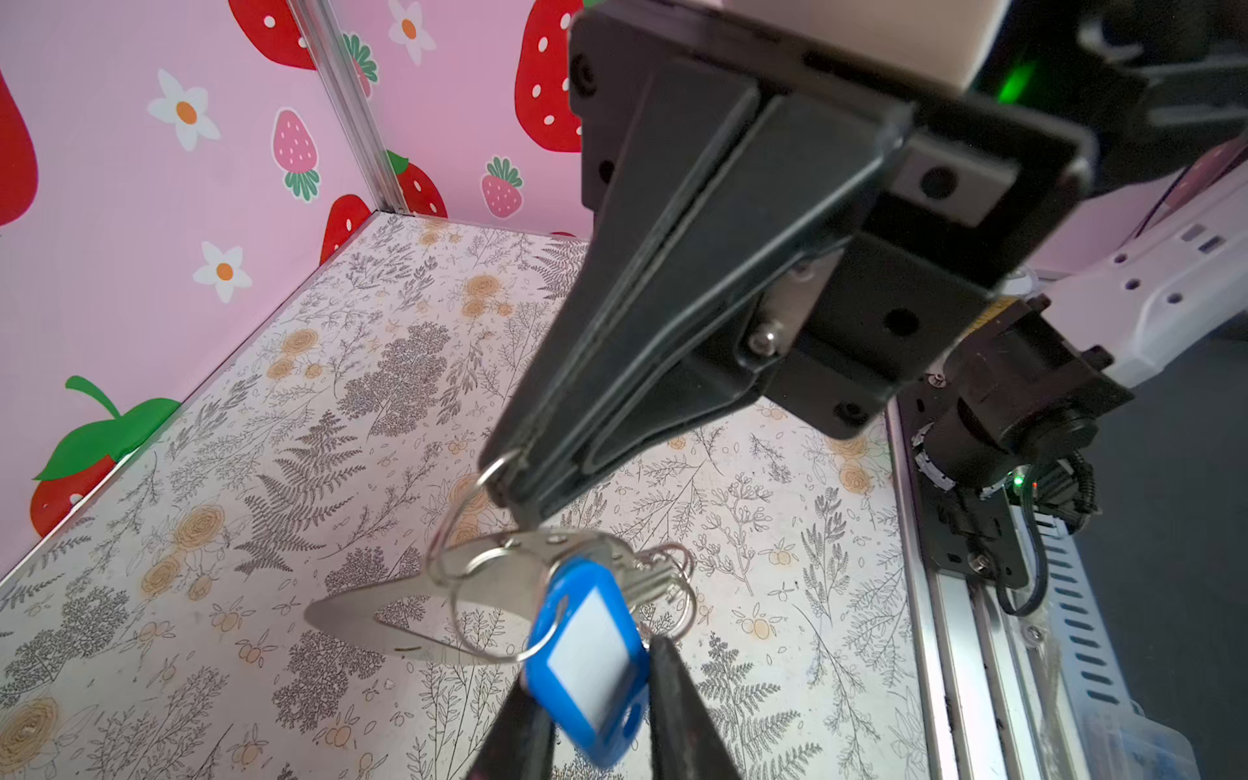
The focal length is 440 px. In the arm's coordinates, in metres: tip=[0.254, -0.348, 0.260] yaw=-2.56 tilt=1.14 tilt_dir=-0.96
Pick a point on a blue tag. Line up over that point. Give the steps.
Blue tag: at (593, 665)
Spot straight below the gripper: (601, 661)
Error right in the image ~ 0.000 m
Error up in the image ~ -0.004 m
Image right, in the arm's axes = (cos(yaw), sin(yaw)) = (cos(-2.56), sin(-2.56)) = (-0.836, -0.549)
Image up, in the arm's axes = (-sin(yaw), cos(yaw)) = (0.549, -0.836)
Move = error right * image right + error up * image up = 0.000 * (-0.836, -0.549) + (-0.004) * (0.549, -0.836) = (-0.002, 0.003) m
New position = tip + move = (0.254, -0.348) + (-0.002, 0.003) = (0.252, -0.345) m
Length of the move = sqrt((-0.002)**2 + 0.003**2) = 0.004 m
Lined up already (within 0.02 m)? 0.004 < 0.02, so yes
